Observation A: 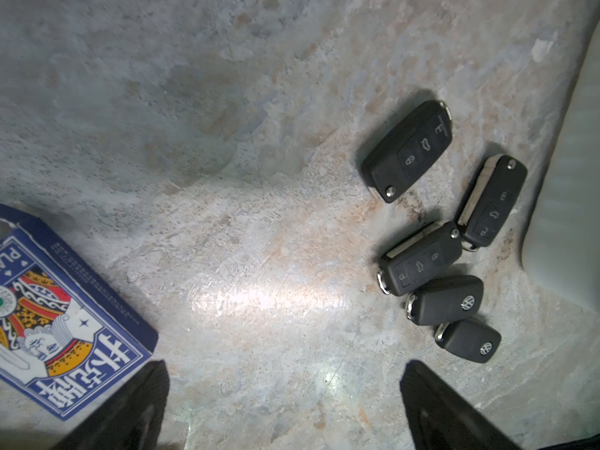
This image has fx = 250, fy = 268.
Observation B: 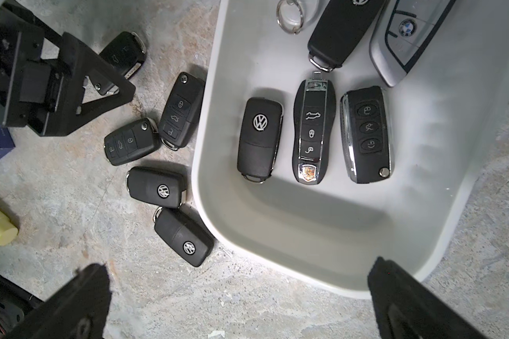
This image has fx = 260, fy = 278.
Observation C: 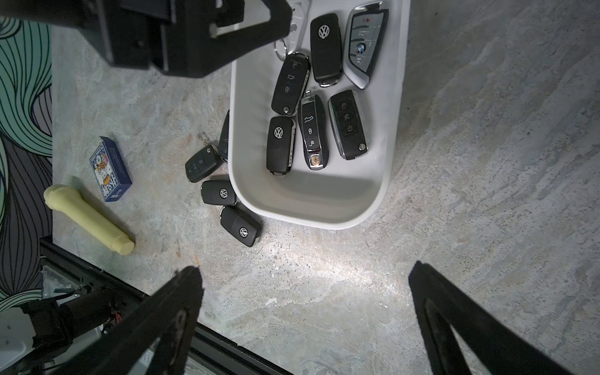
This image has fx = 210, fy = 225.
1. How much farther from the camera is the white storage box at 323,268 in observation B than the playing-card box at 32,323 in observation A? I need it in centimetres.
6.5 centimetres
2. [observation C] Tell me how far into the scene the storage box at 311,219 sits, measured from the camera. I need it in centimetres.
20.3 centimetres
